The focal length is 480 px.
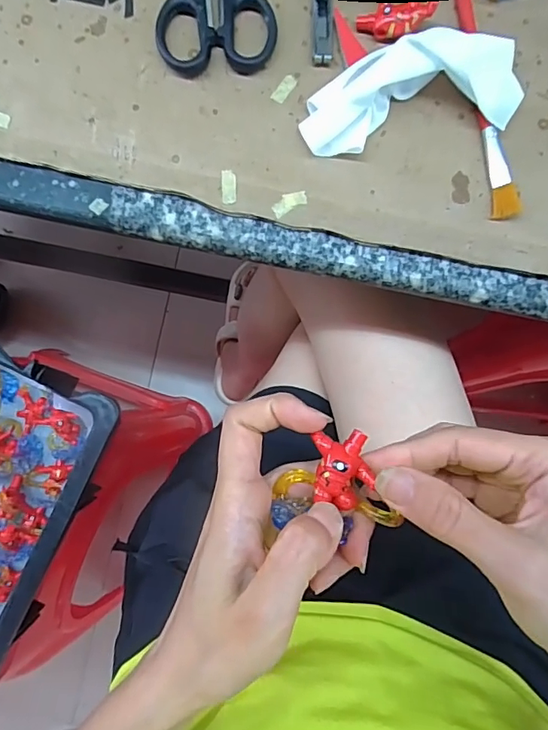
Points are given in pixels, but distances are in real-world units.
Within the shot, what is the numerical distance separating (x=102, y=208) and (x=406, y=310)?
24.0 cm

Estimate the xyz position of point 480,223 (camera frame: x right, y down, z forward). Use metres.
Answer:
(0.113, -0.077, 0.264)

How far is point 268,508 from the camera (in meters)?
0.21

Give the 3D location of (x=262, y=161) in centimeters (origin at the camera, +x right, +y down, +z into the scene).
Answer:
(-0.6, -11.3, 26.9)

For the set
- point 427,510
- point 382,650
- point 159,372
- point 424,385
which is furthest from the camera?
point 159,372

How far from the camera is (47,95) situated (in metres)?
0.27

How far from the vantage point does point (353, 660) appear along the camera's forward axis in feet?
0.93

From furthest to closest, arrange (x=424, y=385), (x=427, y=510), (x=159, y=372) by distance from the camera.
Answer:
(x=159, y=372)
(x=424, y=385)
(x=427, y=510)

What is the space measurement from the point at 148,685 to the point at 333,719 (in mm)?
118

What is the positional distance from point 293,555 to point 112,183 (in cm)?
22.0

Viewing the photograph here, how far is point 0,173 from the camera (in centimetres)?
27.6

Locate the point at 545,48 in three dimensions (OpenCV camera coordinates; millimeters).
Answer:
(155, -181, 276)

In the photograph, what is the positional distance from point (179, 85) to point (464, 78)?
0.504 ft

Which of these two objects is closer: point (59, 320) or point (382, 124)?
point (382, 124)

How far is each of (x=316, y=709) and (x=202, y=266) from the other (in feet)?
2.92

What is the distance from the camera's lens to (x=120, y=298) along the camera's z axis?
1.02m

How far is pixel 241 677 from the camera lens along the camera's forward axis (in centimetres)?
18.8

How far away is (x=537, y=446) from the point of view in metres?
0.19

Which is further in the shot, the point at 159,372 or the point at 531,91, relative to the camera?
the point at 159,372

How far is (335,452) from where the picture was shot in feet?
0.69

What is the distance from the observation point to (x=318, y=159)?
0.880 feet

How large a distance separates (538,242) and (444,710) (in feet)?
0.87

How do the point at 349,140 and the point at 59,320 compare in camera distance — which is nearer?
the point at 349,140
